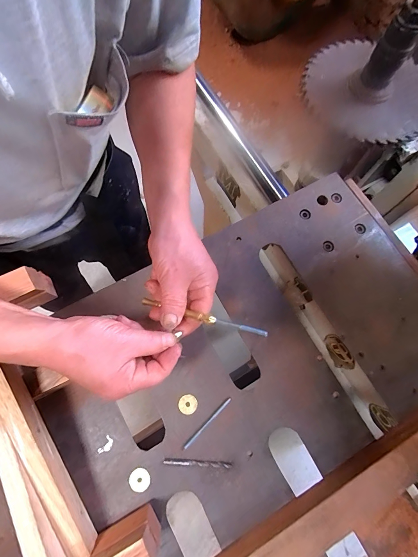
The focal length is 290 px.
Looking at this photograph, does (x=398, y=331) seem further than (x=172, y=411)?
Yes

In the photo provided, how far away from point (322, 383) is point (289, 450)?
0.098m

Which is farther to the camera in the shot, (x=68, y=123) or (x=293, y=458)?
(x=293, y=458)

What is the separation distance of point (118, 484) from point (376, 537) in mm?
318

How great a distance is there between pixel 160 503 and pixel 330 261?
404mm

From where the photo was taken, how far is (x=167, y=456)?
364 mm

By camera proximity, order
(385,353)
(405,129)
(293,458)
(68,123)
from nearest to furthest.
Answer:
(68,123), (293,458), (385,353), (405,129)

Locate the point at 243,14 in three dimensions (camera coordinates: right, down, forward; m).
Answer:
(0.177, -1.351, 1.478)

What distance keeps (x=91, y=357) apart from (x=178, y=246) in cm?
13.3

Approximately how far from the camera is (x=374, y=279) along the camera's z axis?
0.446 meters

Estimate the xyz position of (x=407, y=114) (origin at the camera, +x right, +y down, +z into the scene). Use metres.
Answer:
(0.337, -0.279, 0.490)

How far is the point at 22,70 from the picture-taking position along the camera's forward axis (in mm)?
190

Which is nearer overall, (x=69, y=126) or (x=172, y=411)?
(x=69, y=126)

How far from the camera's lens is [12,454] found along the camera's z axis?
0.303 meters

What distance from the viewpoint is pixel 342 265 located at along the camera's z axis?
0.453 metres

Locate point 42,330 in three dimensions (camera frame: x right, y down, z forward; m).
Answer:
(-0.146, 0.045, 0.253)

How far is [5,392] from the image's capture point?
12.18 inches

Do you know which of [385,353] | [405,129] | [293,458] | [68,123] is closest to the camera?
[68,123]

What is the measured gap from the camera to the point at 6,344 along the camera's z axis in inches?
9.52

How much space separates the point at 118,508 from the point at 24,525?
102 mm

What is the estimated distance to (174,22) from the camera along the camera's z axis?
0.918 ft

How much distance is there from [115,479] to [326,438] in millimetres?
276

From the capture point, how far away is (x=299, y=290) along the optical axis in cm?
62.9
